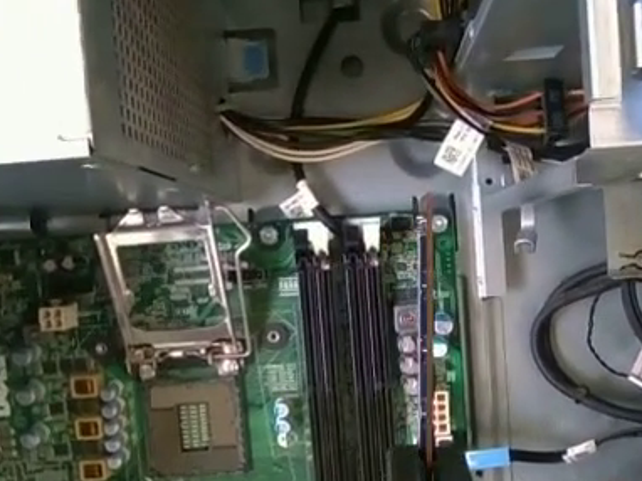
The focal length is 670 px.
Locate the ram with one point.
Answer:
[429,385]

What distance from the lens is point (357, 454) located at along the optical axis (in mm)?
279

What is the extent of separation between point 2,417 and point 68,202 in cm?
11.5

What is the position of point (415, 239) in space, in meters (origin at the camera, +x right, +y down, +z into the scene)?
(0.041, 0.000, 0.283)

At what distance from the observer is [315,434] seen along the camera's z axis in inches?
11.00

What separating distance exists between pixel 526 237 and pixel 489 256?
26 mm

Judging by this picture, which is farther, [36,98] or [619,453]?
[619,453]

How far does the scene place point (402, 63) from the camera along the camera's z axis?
29.4 centimetres

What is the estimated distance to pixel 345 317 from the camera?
10.99 inches

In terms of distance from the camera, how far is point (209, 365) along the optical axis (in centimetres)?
28.8

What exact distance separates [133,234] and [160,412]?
79mm

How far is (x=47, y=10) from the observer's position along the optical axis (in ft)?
0.49

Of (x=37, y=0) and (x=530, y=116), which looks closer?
(x=37, y=0)

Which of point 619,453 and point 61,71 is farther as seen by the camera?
point 619,453

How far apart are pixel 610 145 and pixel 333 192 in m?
0.17

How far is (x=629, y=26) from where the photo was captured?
0.13m

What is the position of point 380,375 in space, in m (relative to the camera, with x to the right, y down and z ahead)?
(0.025, 0.057, 0.277)

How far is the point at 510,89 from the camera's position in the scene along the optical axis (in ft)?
0.87
